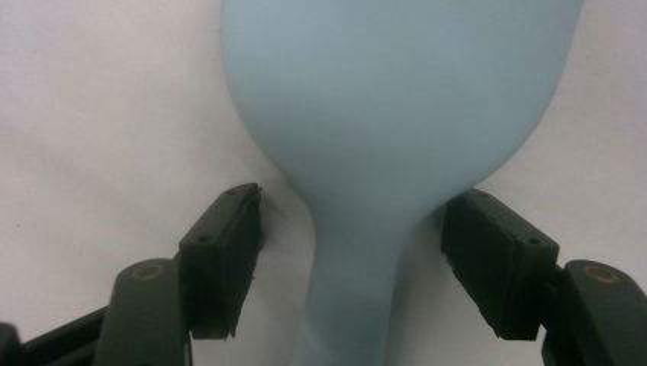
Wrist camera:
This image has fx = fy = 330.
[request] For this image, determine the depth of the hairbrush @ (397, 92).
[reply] roughly 0.061 m
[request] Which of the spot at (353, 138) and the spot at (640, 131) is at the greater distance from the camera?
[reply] the spot at (640, 131)
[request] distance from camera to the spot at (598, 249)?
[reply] roughly 0.111 m
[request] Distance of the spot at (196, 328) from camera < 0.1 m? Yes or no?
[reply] yes
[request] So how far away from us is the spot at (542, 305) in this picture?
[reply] roughly 0.064 m
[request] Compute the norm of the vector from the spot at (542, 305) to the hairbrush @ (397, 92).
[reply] roughly 0.050 m
